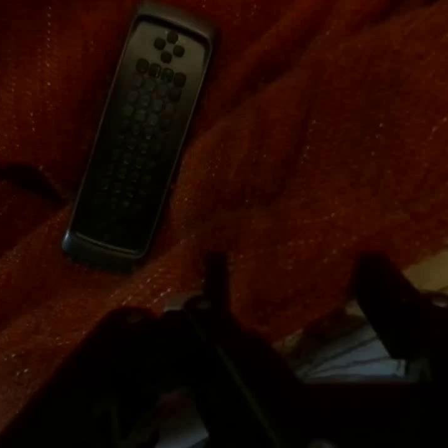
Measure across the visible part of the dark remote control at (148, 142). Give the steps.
True size ≈ 5.0 cm
Edges: (98, 126), (180, 152)
Apparent size = sqrt((180 - 98)^2 + (152 - 126)^2) = 86 px
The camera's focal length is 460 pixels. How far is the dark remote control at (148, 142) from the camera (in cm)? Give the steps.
Distance = focal length * true size / apparent size = 460 * 5.0 / 86 = 26.7 cm
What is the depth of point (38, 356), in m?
0.211
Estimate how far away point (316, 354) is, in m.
0.189
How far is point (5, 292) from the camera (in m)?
0.282
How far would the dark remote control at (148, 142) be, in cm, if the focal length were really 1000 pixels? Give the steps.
Distance = focal length * true size / apparent size = 1000 * 5.0 / 86 = 58.1 cm
